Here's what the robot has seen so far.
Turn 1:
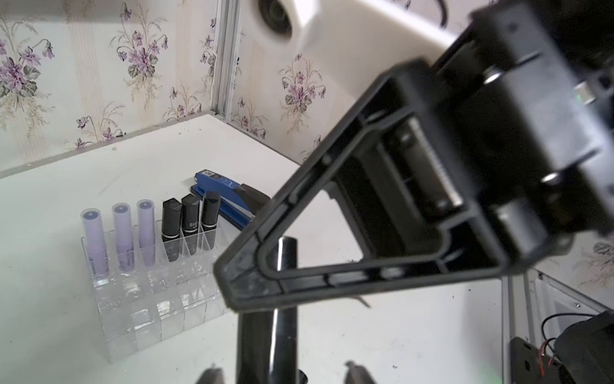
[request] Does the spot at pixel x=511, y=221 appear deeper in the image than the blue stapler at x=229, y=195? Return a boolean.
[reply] false
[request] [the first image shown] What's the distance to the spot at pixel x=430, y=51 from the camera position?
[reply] around 11.8 cm
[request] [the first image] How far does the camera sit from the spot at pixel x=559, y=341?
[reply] around 33.7 cm
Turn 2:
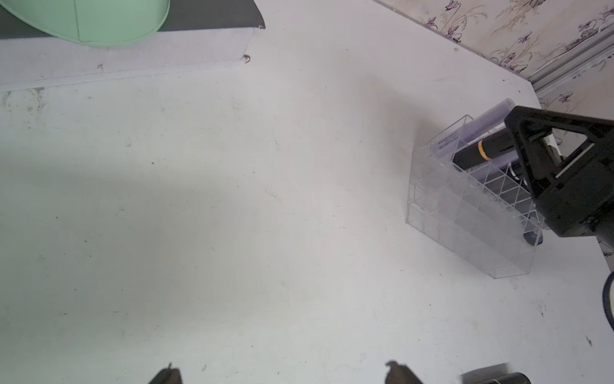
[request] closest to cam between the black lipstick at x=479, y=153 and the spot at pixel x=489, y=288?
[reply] the black lipstick at x=479, y=153
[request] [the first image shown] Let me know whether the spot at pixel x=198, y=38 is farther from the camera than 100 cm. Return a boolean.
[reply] false
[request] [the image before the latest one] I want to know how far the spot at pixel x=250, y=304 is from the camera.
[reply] around 8.4 cm
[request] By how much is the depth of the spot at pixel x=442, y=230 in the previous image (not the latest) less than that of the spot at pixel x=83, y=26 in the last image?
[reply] 8.1 cm
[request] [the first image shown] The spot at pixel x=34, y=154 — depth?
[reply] around 48.2 cm
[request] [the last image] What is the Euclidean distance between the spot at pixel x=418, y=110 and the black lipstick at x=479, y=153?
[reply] around 14.0 cm
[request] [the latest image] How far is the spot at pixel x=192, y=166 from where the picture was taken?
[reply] around 23.1 cm
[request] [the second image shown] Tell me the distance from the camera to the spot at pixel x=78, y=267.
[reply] around 17.1 cm
